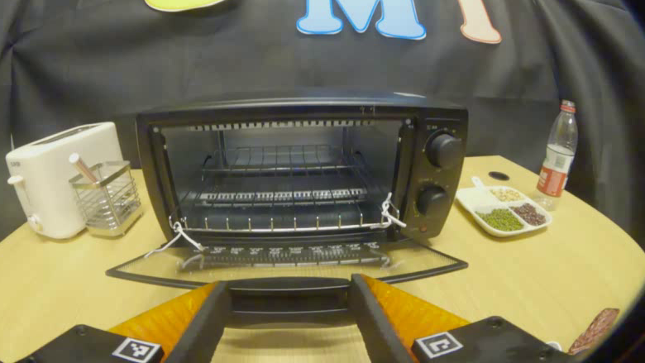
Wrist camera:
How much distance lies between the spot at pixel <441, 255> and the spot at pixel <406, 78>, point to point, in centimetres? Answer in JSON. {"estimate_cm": 52.7}
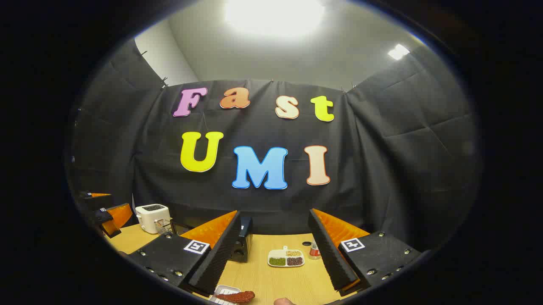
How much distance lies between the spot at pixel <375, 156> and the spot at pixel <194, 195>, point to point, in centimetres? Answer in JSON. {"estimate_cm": 123.9}
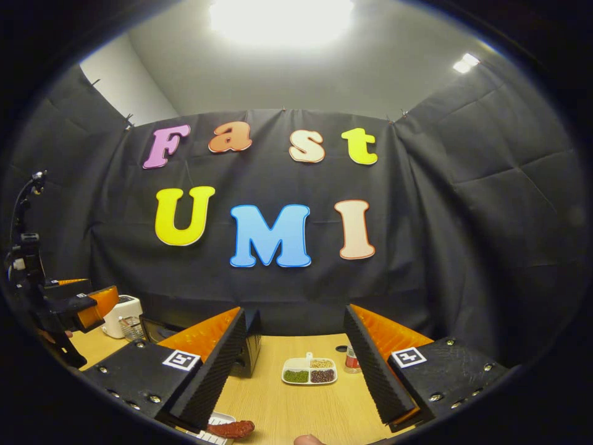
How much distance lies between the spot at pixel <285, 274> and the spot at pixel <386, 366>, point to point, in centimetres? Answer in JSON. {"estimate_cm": 73.6}
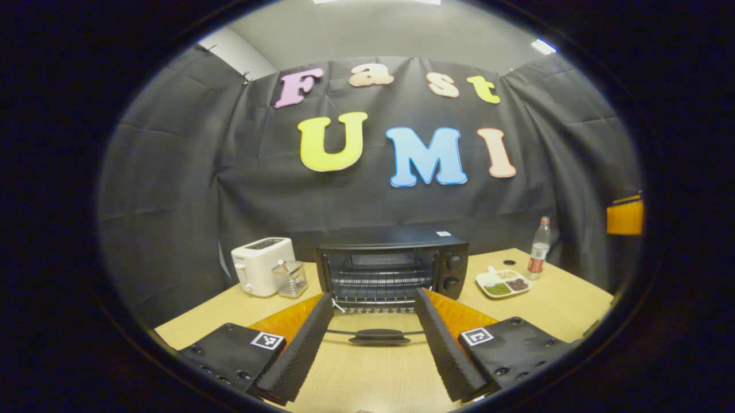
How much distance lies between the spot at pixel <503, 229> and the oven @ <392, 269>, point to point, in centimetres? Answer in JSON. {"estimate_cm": 62.5}
